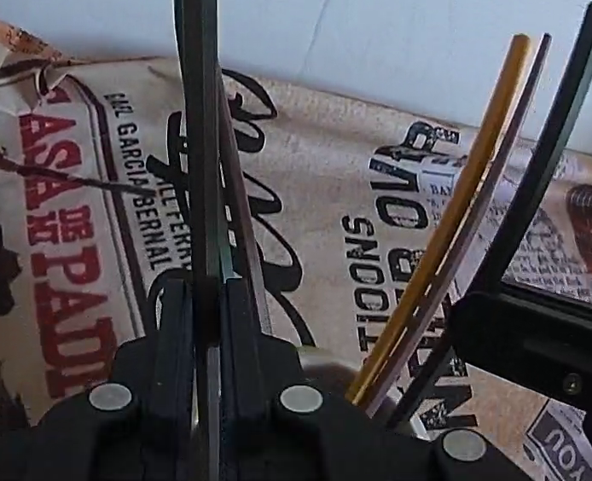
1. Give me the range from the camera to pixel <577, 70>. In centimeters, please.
10.4 centimeters
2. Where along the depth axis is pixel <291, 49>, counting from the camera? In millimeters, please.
315 millimeters
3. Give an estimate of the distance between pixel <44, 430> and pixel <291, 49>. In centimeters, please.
29.0 centimeters
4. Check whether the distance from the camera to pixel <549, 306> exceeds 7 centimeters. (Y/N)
Y
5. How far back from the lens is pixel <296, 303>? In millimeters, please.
294 millimeters
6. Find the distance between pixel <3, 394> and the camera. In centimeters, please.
20.9 centimeters
